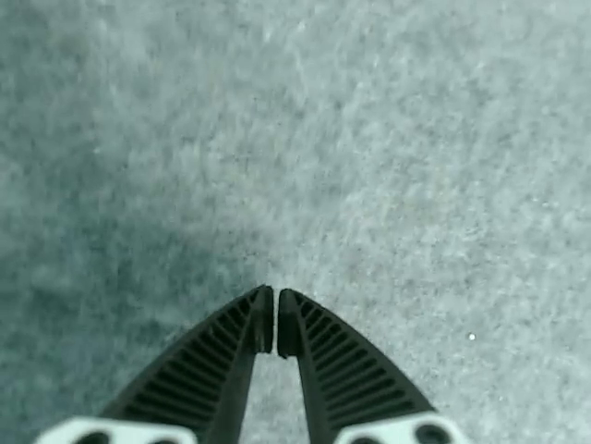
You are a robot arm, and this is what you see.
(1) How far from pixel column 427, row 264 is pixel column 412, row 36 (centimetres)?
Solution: Estimated: 8.2 cm.
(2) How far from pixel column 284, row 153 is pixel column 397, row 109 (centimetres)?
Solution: Estimated: 4.4 cm.
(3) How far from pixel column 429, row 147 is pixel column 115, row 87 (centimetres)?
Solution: Estimated: 10.6 cm.
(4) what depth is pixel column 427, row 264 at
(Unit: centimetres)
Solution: The camera is 14.2 cm from pixel column 427, row 264.
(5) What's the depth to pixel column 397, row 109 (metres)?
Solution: 0.147 m, roughly.
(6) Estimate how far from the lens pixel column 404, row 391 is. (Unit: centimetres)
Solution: It's 8.6 cm away.
